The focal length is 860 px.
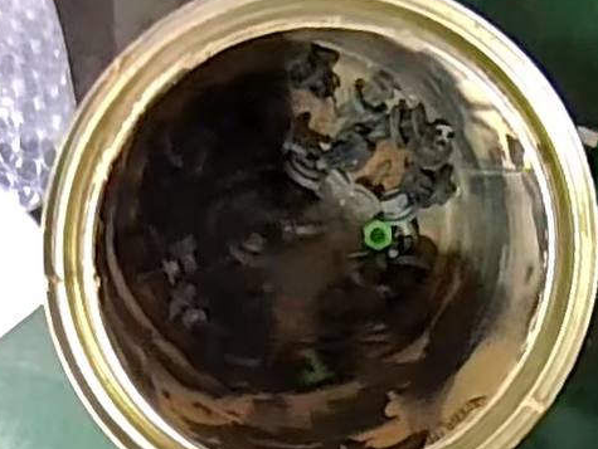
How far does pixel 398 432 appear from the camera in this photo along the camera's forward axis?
12.33 inches

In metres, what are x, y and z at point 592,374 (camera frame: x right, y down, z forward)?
(0.145, 0.074, 0.420)

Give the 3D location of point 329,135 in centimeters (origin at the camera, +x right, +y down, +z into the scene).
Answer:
(1.4, -4.0, 38.9)

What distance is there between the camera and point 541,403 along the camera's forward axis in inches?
10.03

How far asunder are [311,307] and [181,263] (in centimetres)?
6.2

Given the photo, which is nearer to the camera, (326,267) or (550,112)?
(550,112)

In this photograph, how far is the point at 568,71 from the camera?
40.2 centimetres

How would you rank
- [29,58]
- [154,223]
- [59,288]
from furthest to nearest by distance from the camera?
1. [154,223]
2. [29,58]
3. [59,288]

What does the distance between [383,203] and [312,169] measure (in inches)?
1.39

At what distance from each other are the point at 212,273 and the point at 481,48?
180 mm

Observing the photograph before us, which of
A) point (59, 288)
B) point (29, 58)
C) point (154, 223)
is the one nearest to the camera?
point (59, 288)

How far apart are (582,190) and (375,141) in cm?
14.7

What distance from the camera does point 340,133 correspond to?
15.29 inches

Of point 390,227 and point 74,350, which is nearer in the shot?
point 74,350

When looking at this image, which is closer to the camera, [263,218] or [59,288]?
[59,288]

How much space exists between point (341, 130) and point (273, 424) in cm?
13.4

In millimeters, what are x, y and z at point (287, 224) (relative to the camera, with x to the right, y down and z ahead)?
(-5, 0, 381)

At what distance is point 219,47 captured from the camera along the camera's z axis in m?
0.242

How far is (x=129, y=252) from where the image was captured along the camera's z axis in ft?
1.257

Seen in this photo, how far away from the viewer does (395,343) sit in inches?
15.41

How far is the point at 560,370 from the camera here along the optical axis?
255 millimetres

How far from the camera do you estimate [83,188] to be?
24.1cm

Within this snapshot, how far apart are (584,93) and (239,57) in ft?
0.532
